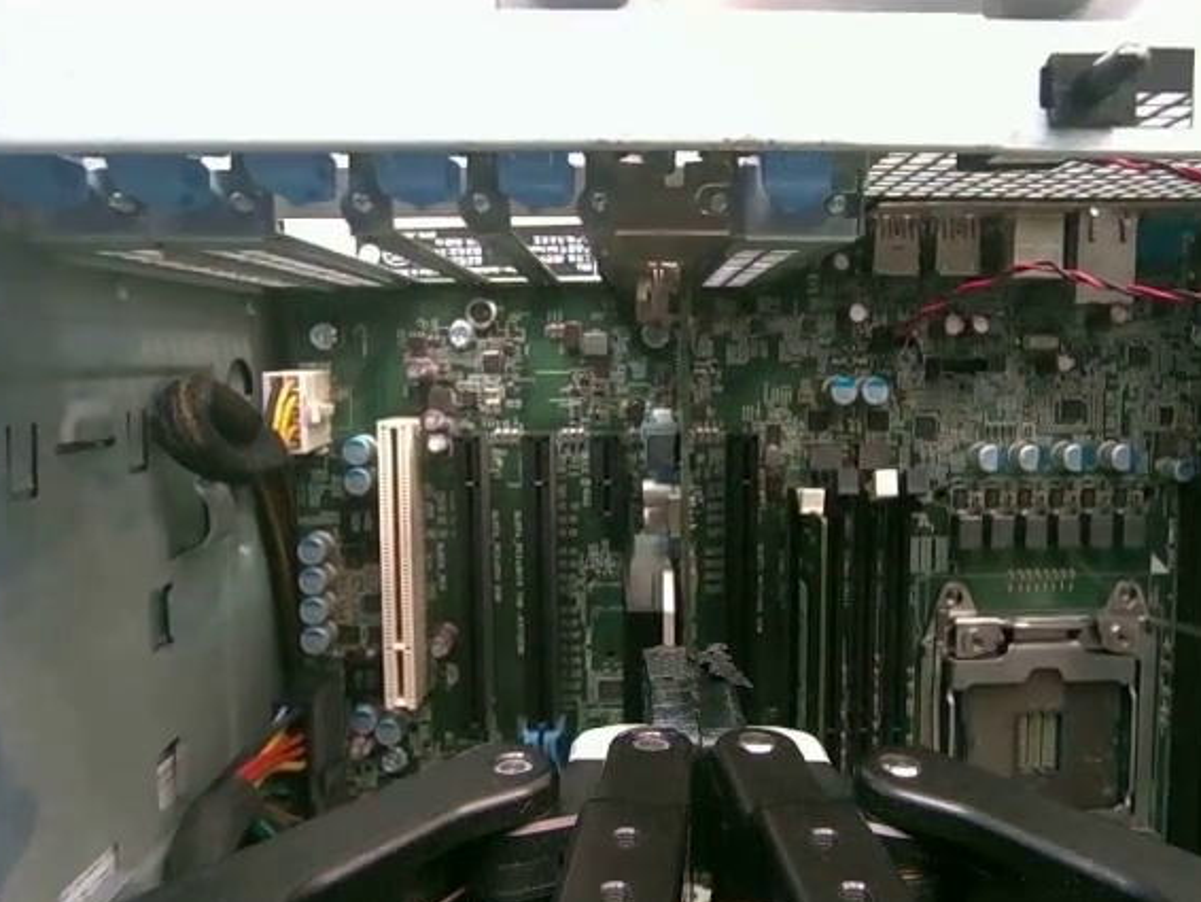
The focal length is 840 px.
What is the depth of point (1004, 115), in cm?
10.4
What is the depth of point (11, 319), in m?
0.148
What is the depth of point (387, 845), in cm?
8.4
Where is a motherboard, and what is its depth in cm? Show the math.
Location: (902, 499)
Edges: (300, 521), (1174, 521)
Apparent span = 1174 - 300 = 874 px
True span ~ 27.2 cm
Depth = focal length * true span / apparent span = 840 * 27.2 / 874 = 26.1 cm
